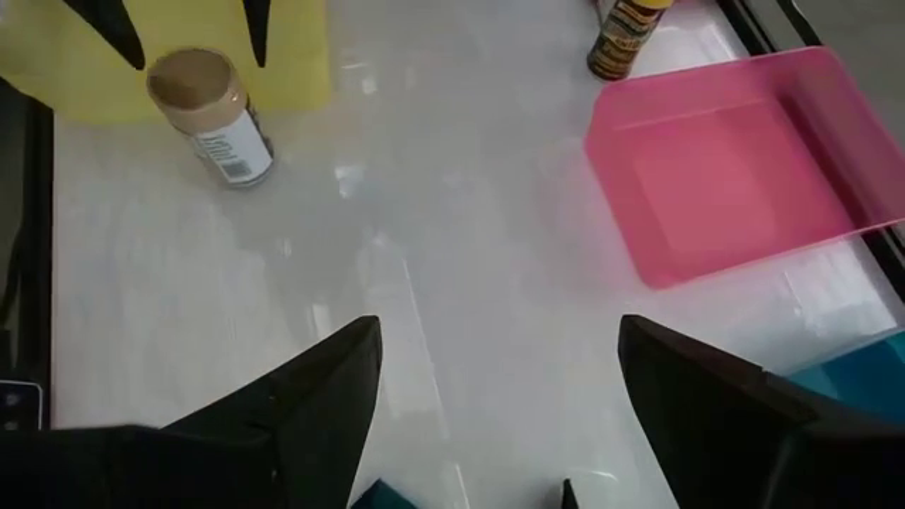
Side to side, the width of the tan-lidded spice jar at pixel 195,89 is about 5 cm.
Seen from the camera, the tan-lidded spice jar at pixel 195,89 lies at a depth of 31 cm.
